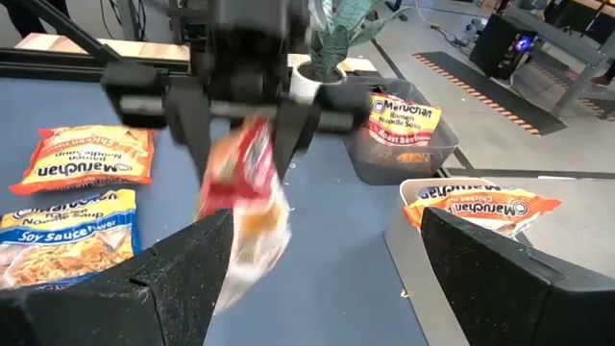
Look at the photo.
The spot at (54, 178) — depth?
13.7 inches
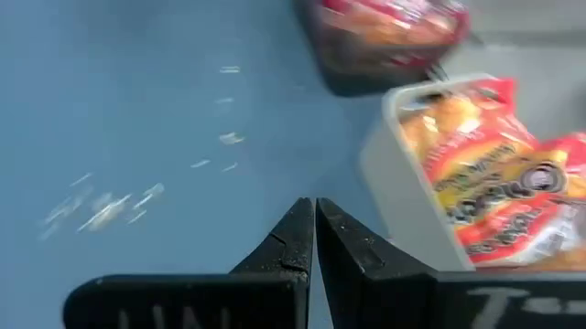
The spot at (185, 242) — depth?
8.8 inches
